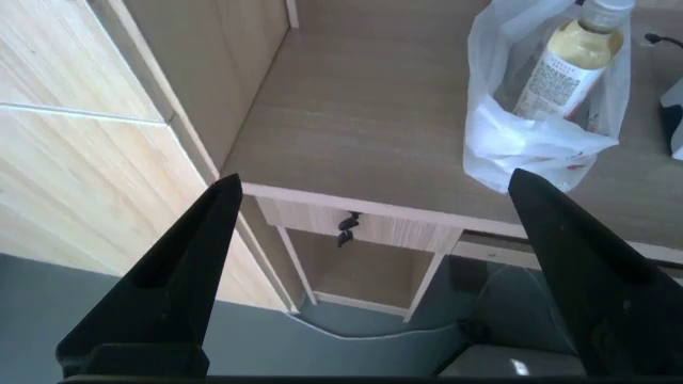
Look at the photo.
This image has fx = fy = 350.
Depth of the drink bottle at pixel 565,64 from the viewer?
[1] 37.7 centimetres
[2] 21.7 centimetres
1
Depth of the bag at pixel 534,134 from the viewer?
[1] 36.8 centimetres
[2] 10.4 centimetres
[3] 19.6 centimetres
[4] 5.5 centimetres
1
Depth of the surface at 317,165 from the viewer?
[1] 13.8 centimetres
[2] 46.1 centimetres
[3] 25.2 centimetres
2
